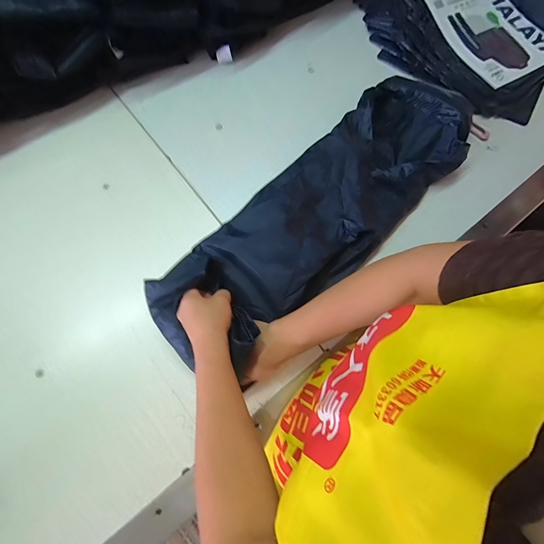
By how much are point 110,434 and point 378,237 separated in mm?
514

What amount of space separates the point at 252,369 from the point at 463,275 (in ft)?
0.934

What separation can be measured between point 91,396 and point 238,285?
27.6cm

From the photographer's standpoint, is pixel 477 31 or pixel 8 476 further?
pixel 477 31

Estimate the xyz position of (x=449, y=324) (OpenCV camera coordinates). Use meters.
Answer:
(0.130, 0.038, 0.222)

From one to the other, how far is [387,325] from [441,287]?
0.075 meters

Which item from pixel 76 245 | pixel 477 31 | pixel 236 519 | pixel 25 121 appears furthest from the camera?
pixel 477 31

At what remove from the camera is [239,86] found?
617 mm

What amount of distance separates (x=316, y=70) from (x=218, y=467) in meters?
0.714

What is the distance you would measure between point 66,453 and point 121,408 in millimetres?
94

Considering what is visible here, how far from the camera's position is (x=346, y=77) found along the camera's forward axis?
0.625 m

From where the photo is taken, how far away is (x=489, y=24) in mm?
663

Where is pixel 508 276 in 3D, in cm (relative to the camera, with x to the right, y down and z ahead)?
(17.9, 0.4, 22.8)

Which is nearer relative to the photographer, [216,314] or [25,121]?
[216,314]

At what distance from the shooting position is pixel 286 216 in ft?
1.558

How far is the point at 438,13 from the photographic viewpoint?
0.644 meters

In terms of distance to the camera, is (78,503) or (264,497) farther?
(78,503)

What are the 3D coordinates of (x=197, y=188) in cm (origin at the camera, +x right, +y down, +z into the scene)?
(-13.7, -15.4, 55.7)

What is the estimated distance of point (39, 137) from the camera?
23.00 inches

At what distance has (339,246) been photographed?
1.584ft

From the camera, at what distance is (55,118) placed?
0.598m

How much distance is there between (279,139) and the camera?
1.958 ft

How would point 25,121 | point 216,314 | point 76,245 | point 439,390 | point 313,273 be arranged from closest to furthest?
1. point 439,390
2. point 216,314
3. point 313,273
4. point 76,245
5. point 25,121
